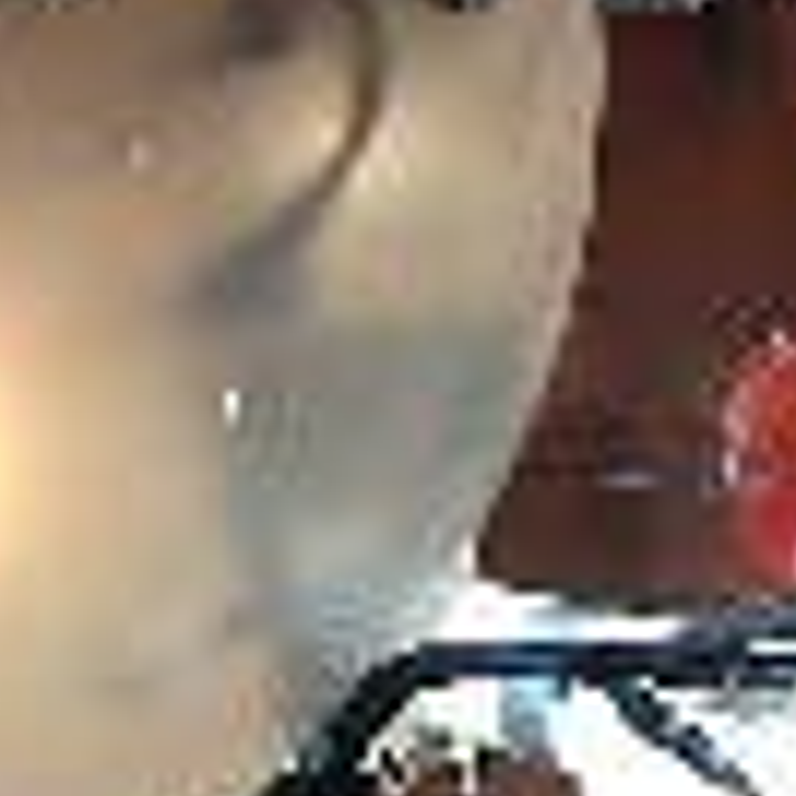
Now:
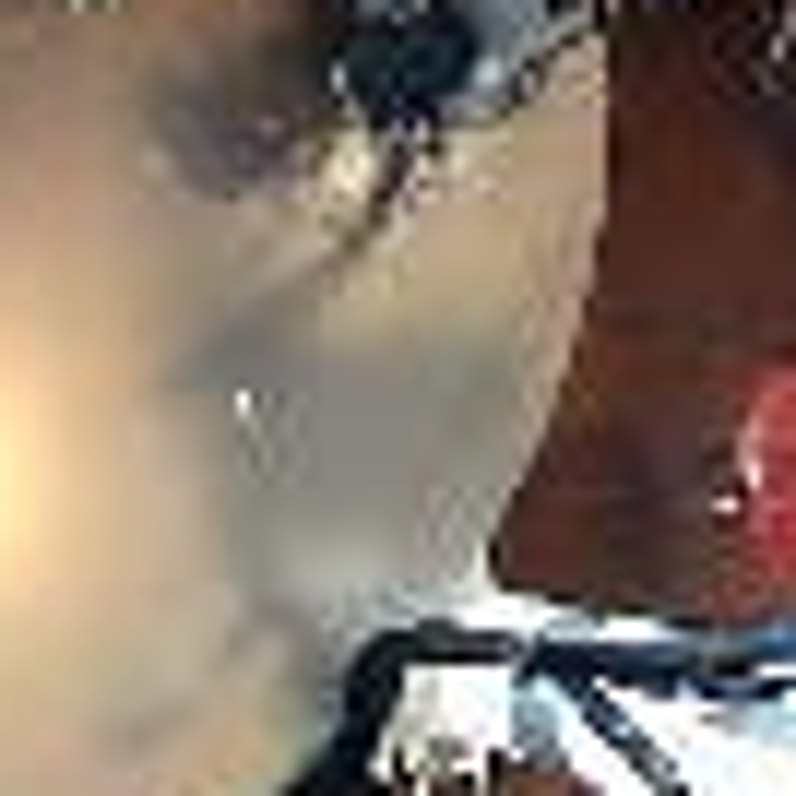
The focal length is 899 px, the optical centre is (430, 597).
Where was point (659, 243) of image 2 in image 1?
[643, 235]
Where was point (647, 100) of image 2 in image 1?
[640, 90]
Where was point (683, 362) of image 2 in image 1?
[663, 354]
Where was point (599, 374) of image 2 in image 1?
[584, 367]
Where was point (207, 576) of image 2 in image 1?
[203, 570]
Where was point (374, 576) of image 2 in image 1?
[371, 572]
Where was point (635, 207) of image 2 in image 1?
[620, 199]
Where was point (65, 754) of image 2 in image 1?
[57, 754]
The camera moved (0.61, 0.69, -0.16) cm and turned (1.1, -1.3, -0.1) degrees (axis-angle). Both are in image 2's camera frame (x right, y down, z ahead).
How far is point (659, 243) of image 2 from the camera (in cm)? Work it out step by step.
Same point in image 1: (643, 235)
Lens distortion: too large to triangulate
Estimated depth ~ 180.4 cm
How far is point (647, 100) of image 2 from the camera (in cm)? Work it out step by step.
Same point in image 1: (640, 90)
Lens distortion: too large to triangulate
Estimated depth ~ 170.9 cm
